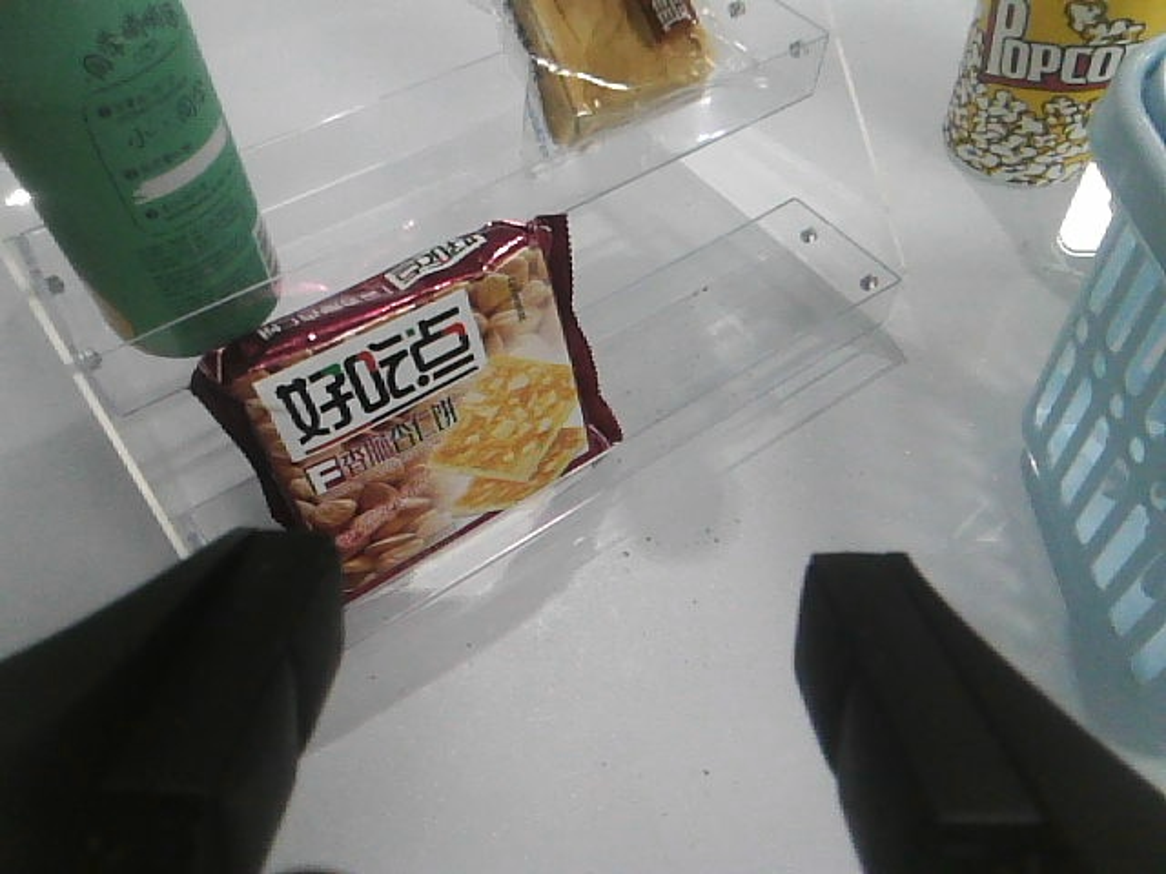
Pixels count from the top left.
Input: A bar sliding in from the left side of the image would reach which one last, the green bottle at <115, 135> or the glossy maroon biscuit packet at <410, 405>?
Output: the glossy maroon biscuit packet
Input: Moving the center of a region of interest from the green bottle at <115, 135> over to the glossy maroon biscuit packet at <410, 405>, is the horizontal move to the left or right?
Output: right
